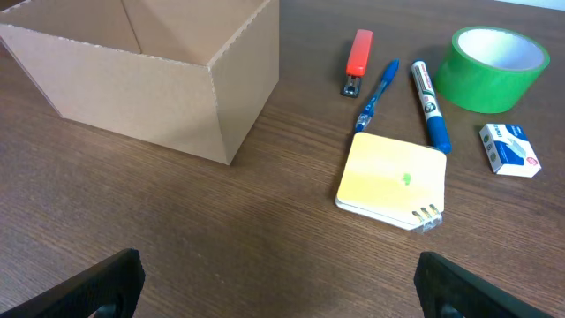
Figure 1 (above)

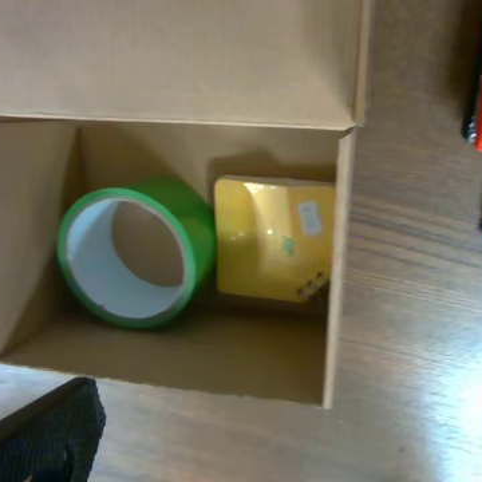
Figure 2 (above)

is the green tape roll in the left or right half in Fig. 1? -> Right
